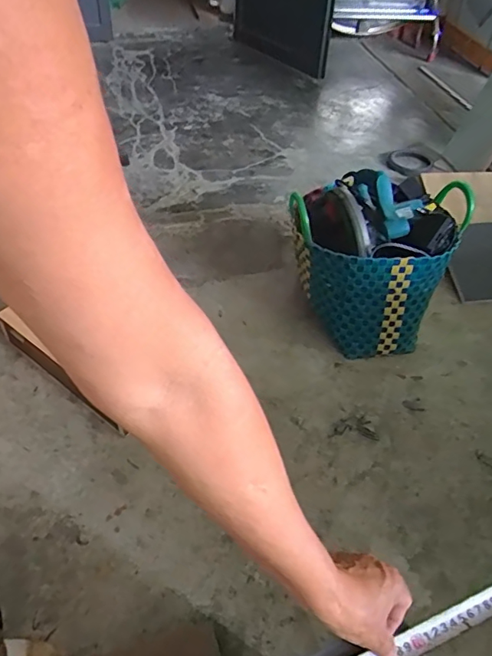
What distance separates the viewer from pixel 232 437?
315mm

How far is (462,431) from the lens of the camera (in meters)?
1.116

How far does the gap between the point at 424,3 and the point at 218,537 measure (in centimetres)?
203.2

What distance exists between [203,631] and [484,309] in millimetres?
1025

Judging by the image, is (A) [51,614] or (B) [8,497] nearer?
(A) [51,614]

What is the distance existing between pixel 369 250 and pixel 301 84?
136.2cm

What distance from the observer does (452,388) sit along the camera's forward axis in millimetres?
1184

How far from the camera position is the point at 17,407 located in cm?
119.2

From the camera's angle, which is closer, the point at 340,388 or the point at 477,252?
the point at 340,388

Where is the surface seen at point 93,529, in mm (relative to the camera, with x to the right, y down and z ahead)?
(-303, 400, 1000)

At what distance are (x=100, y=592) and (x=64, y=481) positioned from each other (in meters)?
0.242

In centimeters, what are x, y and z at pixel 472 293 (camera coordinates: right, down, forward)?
(67.2, -10.3, 149.9)

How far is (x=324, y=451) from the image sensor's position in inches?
44.17

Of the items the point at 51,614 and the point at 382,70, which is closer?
the point at 51,614

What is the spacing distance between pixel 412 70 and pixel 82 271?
7.375ft

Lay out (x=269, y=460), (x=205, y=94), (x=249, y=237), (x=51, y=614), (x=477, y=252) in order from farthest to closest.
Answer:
(x=205, y=94)
(x=249, y=237)
(x=477, y=252)
(x=51, y=614)
(x=269, y=460)

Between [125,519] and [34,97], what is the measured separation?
38.44 inches

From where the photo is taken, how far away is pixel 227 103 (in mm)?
2055

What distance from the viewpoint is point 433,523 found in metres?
1.001

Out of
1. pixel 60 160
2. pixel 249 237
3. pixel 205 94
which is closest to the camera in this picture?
pixel 60 160

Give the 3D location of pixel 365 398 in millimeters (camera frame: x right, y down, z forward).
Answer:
(282, 168, 1197)

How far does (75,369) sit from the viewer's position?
266mm

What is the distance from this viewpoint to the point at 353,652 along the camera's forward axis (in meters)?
0.433
